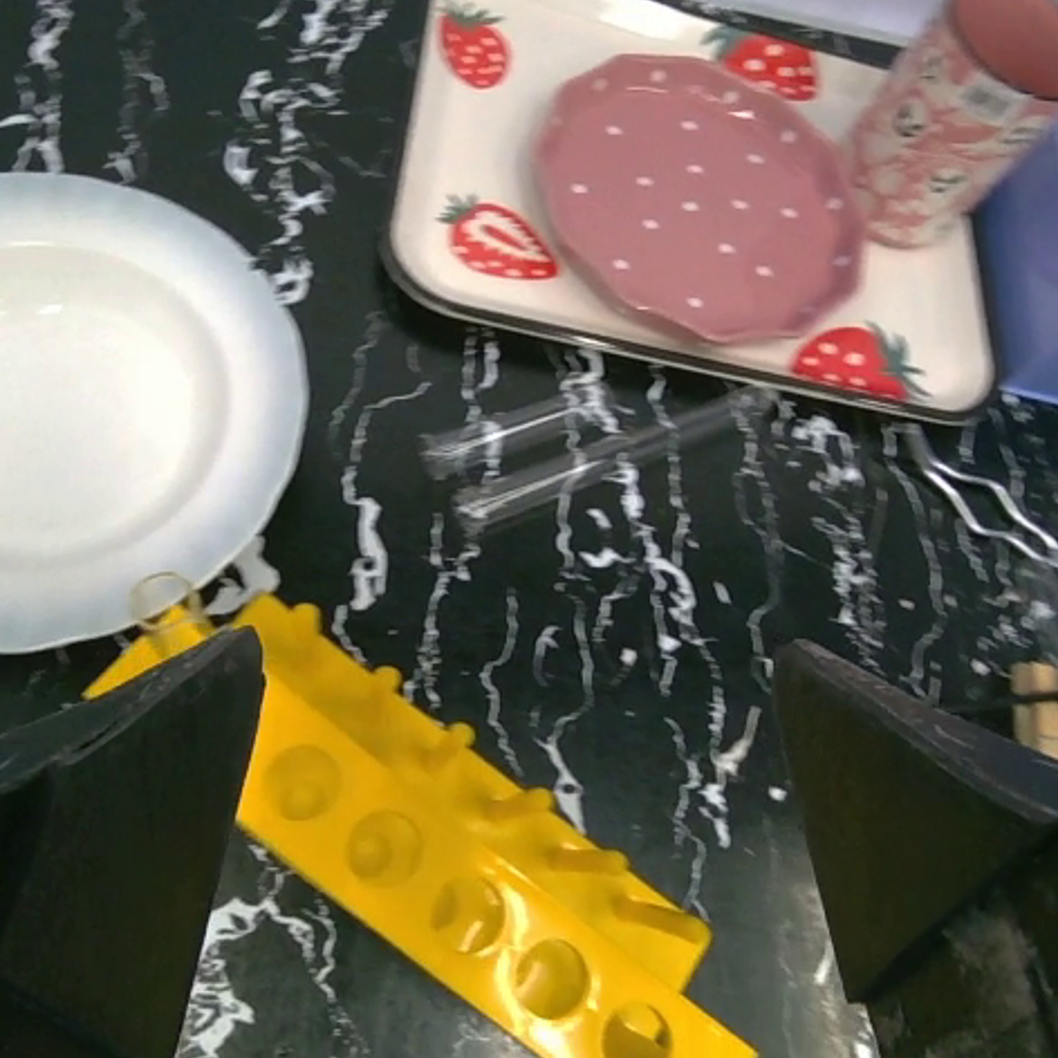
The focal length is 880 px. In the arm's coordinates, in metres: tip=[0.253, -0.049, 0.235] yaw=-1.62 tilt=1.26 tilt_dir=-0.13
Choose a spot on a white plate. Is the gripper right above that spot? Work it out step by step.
White plate: pixel (14, 400)
Spot straight below the gripper: (396, 794)
Gap right in the image ≈ -0.170 m
Gap up in the image ≈ 0.152 m
Image right, in the arm's axes = (cos(yaw), sin(yaw)) = (cos(-1.62), sin(-1.62)) = (-0.049, -0.999)
Image up, in the arm's axes = (-sin(yaw), cos(yaw)) = (0.999, -0.049)
Move = gap right · image right + gap up · image up = -0.170 · (-0.049, -0.999) + 0.152 · (0.999, -0.049) = (0.160, 0.162) m
Goal = tip + move = (0.253, -0.049) + (0.160, 0.162) = (0.413, 0.113) m
Length of the move = √(0.160² + 0.162²) = 0.228 m
Lined up (within 0.02 m)? 0.228 ≥ 0.02, so no
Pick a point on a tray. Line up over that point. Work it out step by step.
Tray: pixel (418, 164)
Spot straight below the gripper: (396, 794)
Gap right in the image ≈ -0.011 m (as if seen from straight overhead; perspective puts the point's pixel right of the landing spot)
Gap up in the image ≈ 0.318 m
Image right, in the arm's axes = (cos(yaw), sin(yaw)) = (cos(-1.62), sin(-1.62)) = (-0.049, -0.999)
Image up, in the arm's axes = (-sin(yaw), cos(yaw)) = (0.999, -0.049)
Move = gap right · image right + gap up · image up = -0.011 · (-0.049, -0.999) + 0.318 · (0.999, -0.049) = (0.318, -0.005) m
Goal = tip + move = (0.253, -0.049) + (0.318, -0.005) = (0.571, -0.054) m
Length of the move = √(0.318² + (-0.005)²) = 0.318 m
Lined up before moving (within 0.02 m)? 0.318 ≥ 0.02, so no
